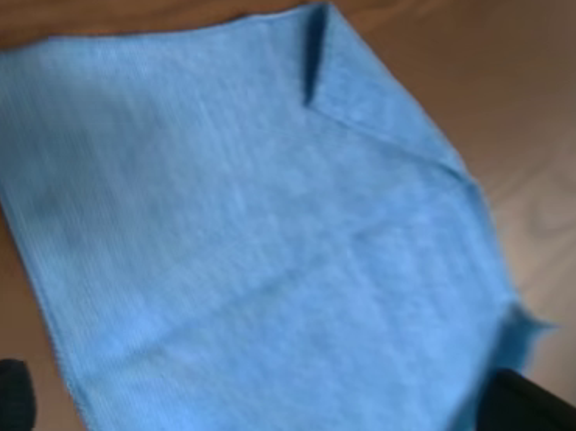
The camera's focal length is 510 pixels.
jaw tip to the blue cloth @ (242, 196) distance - 0.182 m
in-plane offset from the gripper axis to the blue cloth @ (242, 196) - 0.005 m to the left; 0.041 m down
